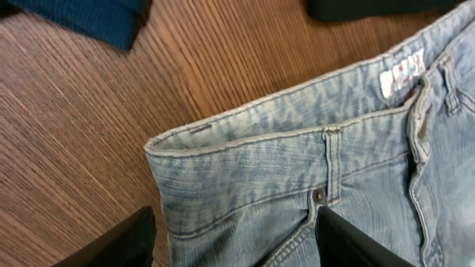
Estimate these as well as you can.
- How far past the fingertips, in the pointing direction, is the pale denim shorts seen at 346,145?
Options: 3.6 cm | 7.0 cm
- 7.0 cm
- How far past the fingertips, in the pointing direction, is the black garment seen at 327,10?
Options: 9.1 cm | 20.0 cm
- 9.1 cm
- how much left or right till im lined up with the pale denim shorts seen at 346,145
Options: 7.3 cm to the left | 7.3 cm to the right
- 7.3 cm to the right
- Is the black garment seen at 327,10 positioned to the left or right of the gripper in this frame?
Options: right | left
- right
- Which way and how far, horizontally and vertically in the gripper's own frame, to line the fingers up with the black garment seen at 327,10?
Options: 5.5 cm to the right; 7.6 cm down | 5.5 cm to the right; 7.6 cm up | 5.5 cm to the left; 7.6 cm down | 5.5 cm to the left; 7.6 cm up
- 5.5 cm to the right; 7.6 cm up
